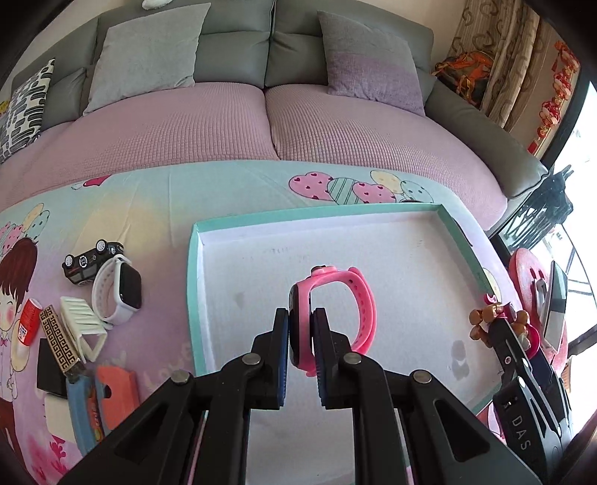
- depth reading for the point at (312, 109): 46 centimetres.
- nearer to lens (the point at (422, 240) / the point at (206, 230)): The point at (206, 230).
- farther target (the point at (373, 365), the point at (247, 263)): The point at (247, 263).
